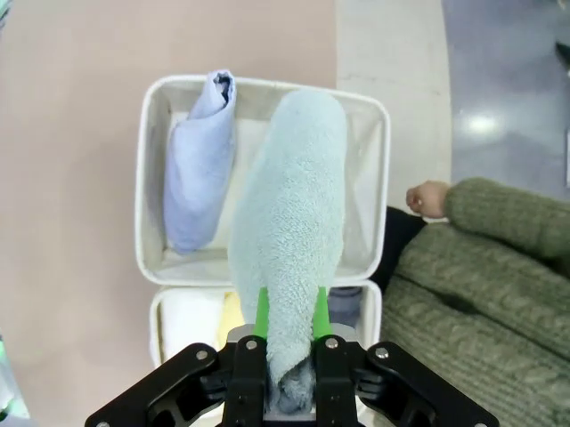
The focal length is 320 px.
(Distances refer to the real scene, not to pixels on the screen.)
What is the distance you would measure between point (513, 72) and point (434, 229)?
202.5 cm

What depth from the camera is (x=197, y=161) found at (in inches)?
12.74

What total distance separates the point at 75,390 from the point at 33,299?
180 millimetres

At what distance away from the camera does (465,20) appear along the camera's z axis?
5.032ft

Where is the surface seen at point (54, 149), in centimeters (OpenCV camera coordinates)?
(-34.6, -10.6, 38.9)

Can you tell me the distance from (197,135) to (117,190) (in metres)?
0.21

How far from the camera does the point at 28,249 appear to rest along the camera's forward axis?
15.47 inches

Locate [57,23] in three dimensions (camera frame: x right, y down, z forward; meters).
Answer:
(-0.371, -0.321, 0.356)

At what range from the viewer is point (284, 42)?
1.484 ft

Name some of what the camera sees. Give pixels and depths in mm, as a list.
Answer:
- light blue cone towel (198,173): 336 mm
- bin (150,187): 341 mm

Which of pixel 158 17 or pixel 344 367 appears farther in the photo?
pixel 158 17

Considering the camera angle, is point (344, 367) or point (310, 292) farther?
point (310, 292)

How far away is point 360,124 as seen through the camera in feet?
1.34

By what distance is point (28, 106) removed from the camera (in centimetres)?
36.6

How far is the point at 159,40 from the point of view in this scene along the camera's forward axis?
1.337ft

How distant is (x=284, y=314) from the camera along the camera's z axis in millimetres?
123

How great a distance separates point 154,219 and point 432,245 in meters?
0.44
